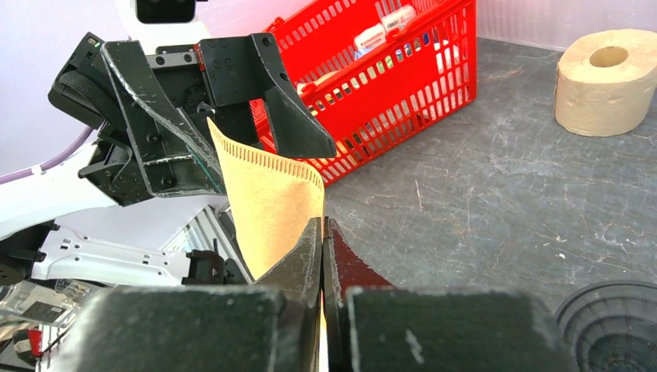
Of the two, the spot at pixel (467, 157) and the spot at pixel (608, 60), the one nearest the camera is the spot at pixel (608, 60).
From the viewpoint of this photo, the spot at pixel (419, 164) is 25 inches away.
The spot at pixel (588, 17) appears at a camera distance of 22 inches.
The spot at pixel (638, 244) is at a depth of 16 inches.
Between the spot at pixel (26, 261) and the spot at pixel (177, 67), the one lying at greater depth is the spot at pixel (26, 261).
Measured in 3D, the distance from the spot at pixel (419, 164) to the spot at pixel (467, 157) is 3 inches.
